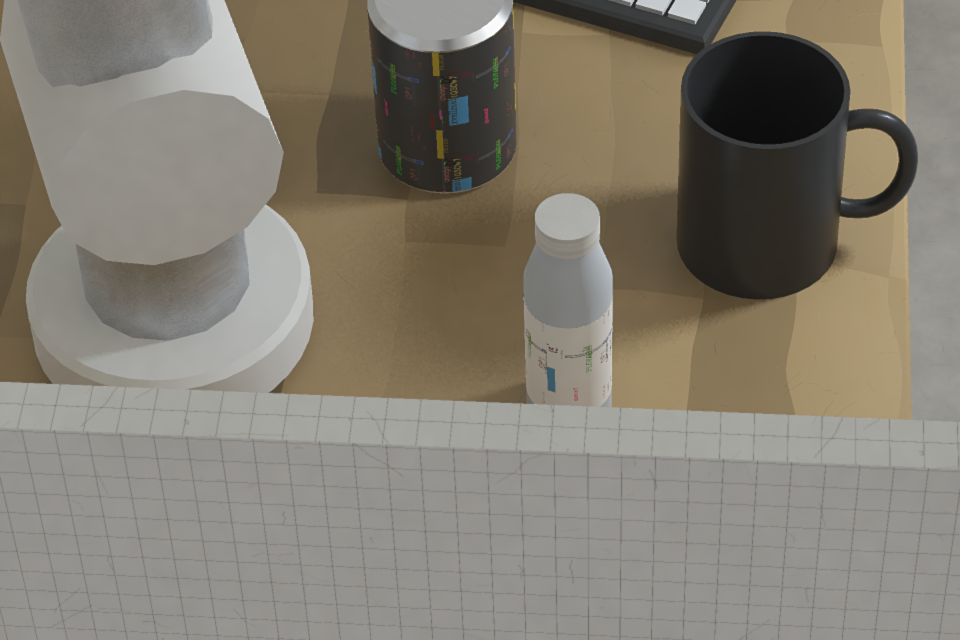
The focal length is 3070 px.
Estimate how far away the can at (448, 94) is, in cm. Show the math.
Actual size ≈ 7.2 cm
Opposite edges: (374, 97), (514, 93)
Size in the image = sqrt((514 - 374)^2 + (97 - 93)^2) = 140 px
Depth = focal length * actual size / size in the image = 3070 * 7.2 / 140 = 157.9 cm
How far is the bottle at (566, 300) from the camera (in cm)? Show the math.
Actual size ≈ 4.1 cm
Opposite edges: (524, 300), (611, 300)
Size in the image = 611 - 524 = 87 px
Depth = focal length * actual size / size in the image = 3070 * 4.1 / 87 = 144.7 cm
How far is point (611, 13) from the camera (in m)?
1.686
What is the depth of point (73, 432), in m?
1.019
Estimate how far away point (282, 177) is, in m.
1.628
